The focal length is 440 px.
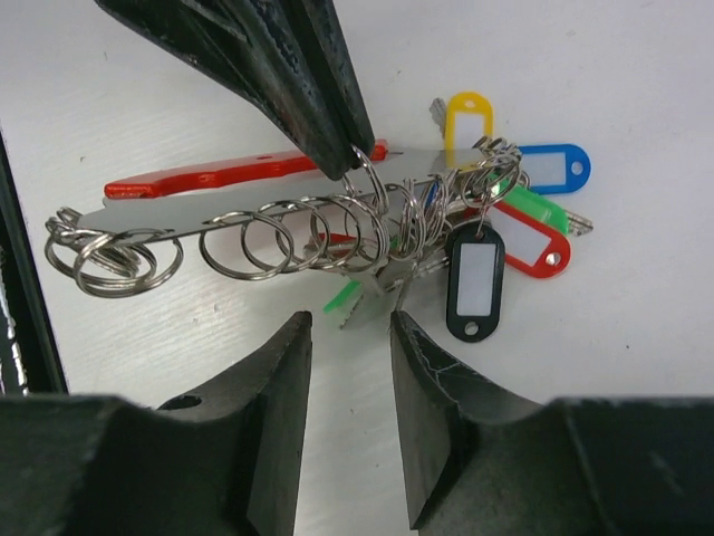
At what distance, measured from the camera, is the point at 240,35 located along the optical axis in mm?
88

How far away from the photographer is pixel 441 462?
63 millimetres

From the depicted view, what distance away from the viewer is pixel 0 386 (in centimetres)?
18.0

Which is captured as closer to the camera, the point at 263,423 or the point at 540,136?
the point at 263,423

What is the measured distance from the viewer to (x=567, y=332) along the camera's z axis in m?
0.182

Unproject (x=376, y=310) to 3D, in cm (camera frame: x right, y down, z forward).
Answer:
(0.8, 1.8, 18.6)

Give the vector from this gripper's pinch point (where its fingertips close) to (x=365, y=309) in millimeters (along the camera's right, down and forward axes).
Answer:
(5, 0, 37)

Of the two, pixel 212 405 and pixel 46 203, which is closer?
pixel 212 405

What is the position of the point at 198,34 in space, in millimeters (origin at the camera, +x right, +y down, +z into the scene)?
(-40, -59, 107)

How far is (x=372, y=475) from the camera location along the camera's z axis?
0.170 metres

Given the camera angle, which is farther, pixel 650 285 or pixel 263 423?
pixel 650 285

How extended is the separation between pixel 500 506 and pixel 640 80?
0.237 metres

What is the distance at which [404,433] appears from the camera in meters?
0.111

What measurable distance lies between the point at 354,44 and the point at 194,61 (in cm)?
13.2

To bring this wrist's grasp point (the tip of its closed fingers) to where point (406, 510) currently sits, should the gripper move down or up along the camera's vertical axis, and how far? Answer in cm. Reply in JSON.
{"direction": "down", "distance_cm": 7.6}

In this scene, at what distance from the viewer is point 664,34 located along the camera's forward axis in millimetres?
218

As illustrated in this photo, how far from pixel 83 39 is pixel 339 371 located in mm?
214

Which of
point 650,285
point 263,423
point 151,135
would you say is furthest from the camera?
point 151,135

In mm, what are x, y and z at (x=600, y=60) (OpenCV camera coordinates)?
(121, -104, 214)

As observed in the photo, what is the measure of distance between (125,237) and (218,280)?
0.277ft

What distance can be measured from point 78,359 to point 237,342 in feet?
0.224

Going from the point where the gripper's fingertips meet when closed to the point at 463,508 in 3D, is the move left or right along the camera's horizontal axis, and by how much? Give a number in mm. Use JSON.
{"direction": "right", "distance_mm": 17}

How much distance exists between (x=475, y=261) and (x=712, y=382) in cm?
10.9

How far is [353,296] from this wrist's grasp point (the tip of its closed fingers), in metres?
0.038

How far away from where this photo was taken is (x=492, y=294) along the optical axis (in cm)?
17.6

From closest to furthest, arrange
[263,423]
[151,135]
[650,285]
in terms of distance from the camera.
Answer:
[263,423] → [650,285] → [151,135]

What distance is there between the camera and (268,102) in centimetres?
10.1
